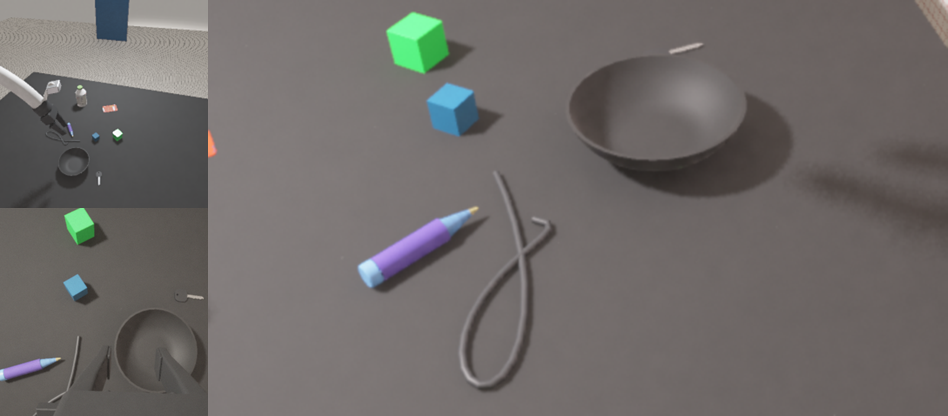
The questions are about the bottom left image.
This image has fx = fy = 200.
* **depth reading for the marker seen at 24,368:** 323 mm
* **depth of the key seen at 184,295:** 376 mm
* **shallower of the spot at pixel 96,344 and the spot at pixel 140,229:** The spot at pixel 96,344
* **the cube seen at 76,287 camera distance:** 348 mm
* **the block seen at 79,225 camera depth:** 367 mm
* **line length the block seen at 79,225 to the cube seen at 76,287:** 107 mm
